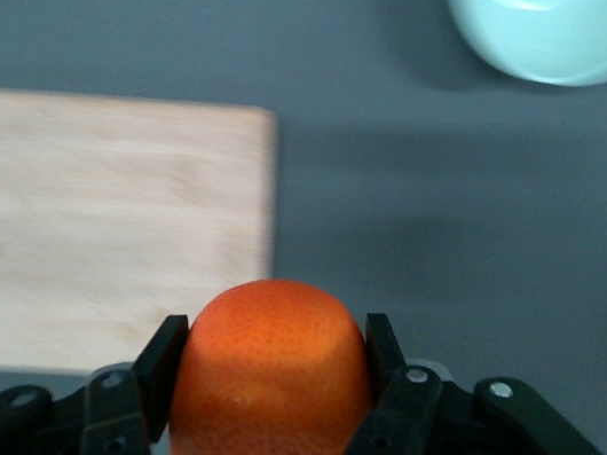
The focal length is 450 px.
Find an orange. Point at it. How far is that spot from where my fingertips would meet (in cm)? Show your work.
Where the fingertips would meet: pixel (278, 352), depth ≈ 16.4 cm
Orange: pixel (273, 381), depth ≈ 11.5 cm
Forward = object depth - fingertip depth = 11.5 - 16.4 = -4.9 cm
Right of the fingertips ≈ 0.2 cm
Down from the fingertips ≈ -1.1 cm
Distance = sqrt(forward^2 + right^2 + down^2) = sqrt((-4.9)^2 + 0.2^2 + (-1.1)^2) = 5.0 cm
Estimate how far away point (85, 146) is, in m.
0.312
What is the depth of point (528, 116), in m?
0.324
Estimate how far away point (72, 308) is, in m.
0.363
